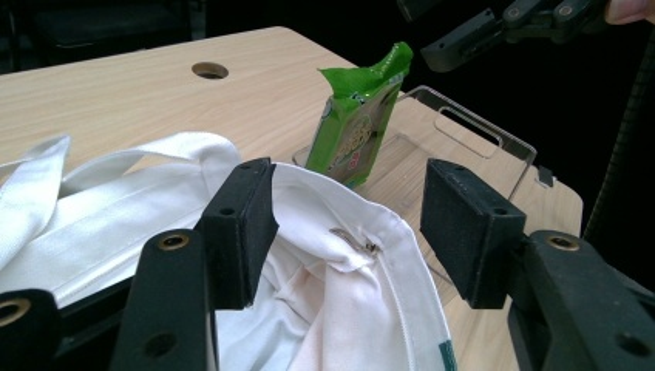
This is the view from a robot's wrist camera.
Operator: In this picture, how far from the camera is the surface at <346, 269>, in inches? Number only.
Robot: 8.2
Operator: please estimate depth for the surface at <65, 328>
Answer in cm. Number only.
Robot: 6.0
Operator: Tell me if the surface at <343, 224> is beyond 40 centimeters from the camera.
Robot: no
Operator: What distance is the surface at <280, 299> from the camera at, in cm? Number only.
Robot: 24.2
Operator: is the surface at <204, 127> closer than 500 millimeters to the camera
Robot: yes
